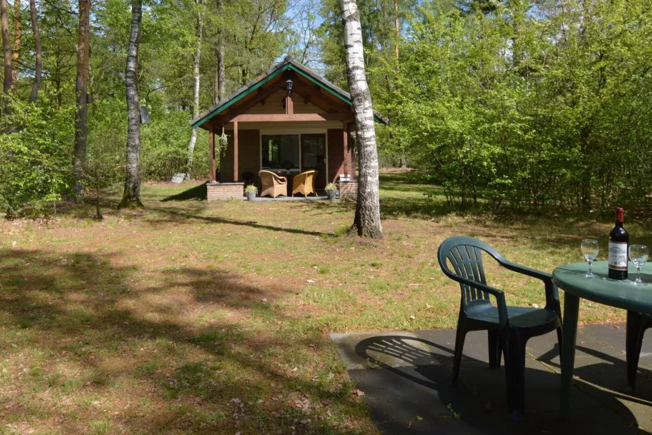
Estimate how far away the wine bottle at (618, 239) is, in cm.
252.5
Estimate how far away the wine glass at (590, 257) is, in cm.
271.1
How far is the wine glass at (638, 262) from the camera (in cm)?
277.9
